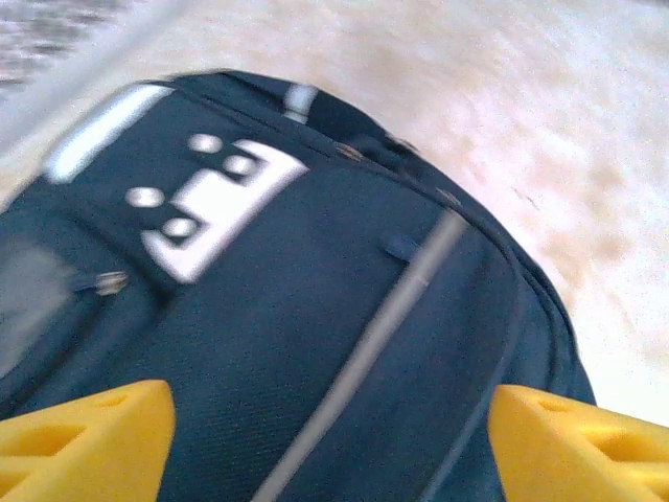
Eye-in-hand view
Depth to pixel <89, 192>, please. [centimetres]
approx. 28.9 cm
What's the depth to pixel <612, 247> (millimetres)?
approx. 310 mm
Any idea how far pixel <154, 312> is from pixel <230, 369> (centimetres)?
approx. 7.0 cm
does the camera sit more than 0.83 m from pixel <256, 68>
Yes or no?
no
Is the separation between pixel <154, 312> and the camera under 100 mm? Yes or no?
no
